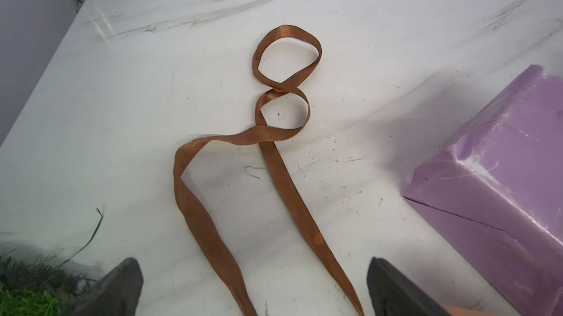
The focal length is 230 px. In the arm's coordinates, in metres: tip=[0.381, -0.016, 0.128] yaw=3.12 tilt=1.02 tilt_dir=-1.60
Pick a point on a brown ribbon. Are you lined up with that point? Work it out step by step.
Brown ribbon: at (262, 133)
Going straight down, the gripper lands at: (259, 281)
Gap right in the image: about 0.004 m
Gap up in the image: about 0.123 m
Image right, in the arm's axes = (cos(yaw), sin(yaw)) = (cos(3.12), sin(3.12)) = (-1.000, 0.022)
Image up, in the arm's axes = (-sin(yaw), cos(yaw)) = (-0.022, -1.000)
Move = gap right * image right + gap up * image up = 0.004 * (-1.000, 0.022) + 0.123 * (-0.022, -1.000) = (-0.007, -0.123) m
Goal = tip + move = (0.381, -0.016) + (-0.007, -0.123) = (0.374, -0.139) m
Distance to move = sqrt((-0.007)^2 + (-0.123)^2) = 0.123 m
Lined up (within 0.02 m)? 0.123 >= 0.02, so no
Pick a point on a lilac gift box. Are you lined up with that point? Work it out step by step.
Lilac gift box: at (501, 192)
Going straight down, the gripper lands at: (259, 281)
Gap right in the image: about 0.147 m
Gap up in the image: about 0.040 m
Image right, in the arm's axes = (cos(yaw), sin(yaw)) = (cos(3.12), sin(3.12)) = (-1.000, 0.022)
Image up, in the arm's axes = (-sin(yaw), cos(yaw)) = (-0.022, -1.000)
Move = gap right * image right + gap up * image up = 0.147 * (-1.000, 0.022) + 0.040 * (-0.022, -1.000) = (-0.148, -0.037) m
Goal = tip + move = (0.381, -0.016) + (-0.148, -0.037) = (0.233, -0.053) m
Distance to move = sqrt((-0.148)^2 + (-0.037)^2) = 0.153 m
Lined up (within 0.02 m)? 0.153 >= 0.02, so no
